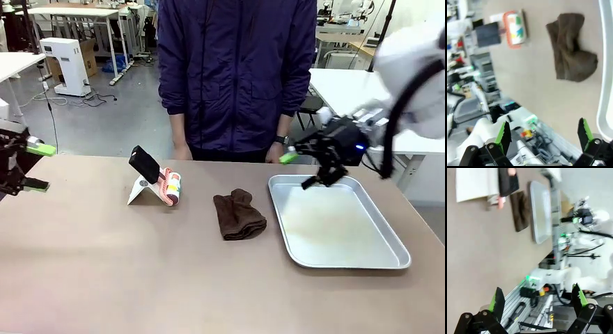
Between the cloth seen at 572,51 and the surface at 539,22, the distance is 0.15 m.
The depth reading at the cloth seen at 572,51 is 0.28 m.
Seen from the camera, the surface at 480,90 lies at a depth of 2.18 m.
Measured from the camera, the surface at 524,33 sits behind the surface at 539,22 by 0.06 m.
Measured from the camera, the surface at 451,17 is 3.53 m away.
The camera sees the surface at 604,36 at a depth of 0.19 m.
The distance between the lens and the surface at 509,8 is 0.45 m.
